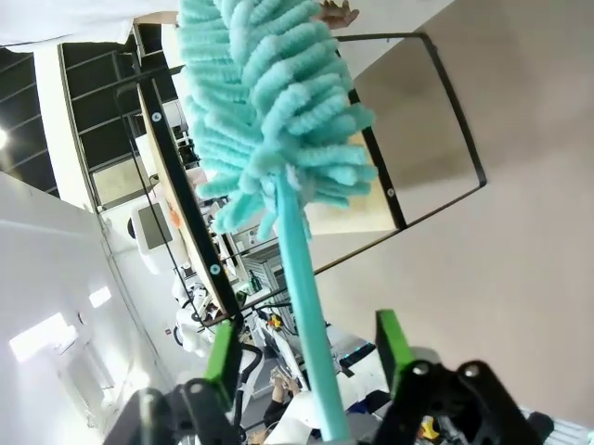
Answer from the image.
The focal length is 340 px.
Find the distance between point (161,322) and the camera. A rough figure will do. 166 in.
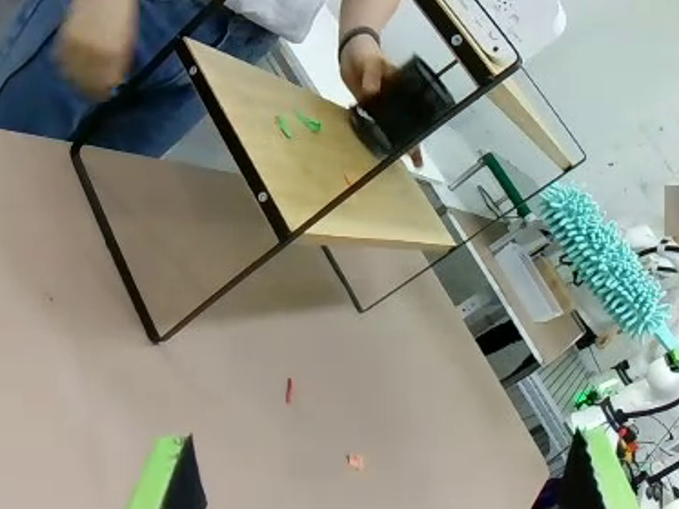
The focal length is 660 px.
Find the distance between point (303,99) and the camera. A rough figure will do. 26 in.
